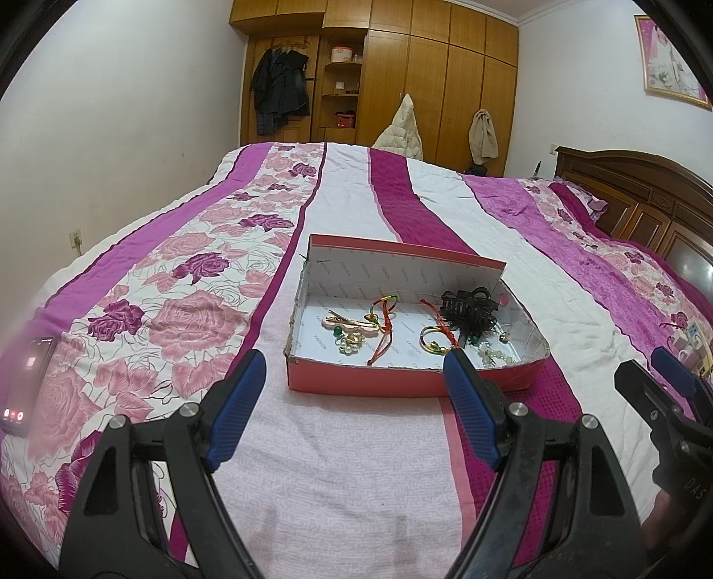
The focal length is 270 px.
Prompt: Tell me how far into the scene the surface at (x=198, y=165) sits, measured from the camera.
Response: About 2.044 meters.

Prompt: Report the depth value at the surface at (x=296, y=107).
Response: About 2.439 meters.

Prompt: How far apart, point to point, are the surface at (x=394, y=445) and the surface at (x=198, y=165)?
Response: About 2.634 meters.

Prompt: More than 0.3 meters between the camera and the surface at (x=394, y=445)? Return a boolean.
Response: False

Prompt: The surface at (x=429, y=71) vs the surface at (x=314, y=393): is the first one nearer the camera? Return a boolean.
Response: False

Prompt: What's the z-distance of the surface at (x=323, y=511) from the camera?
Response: About 0.142 meters.

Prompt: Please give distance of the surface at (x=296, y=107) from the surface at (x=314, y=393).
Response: About 3.014 meters.

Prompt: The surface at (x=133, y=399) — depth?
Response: About 0.178 meters.

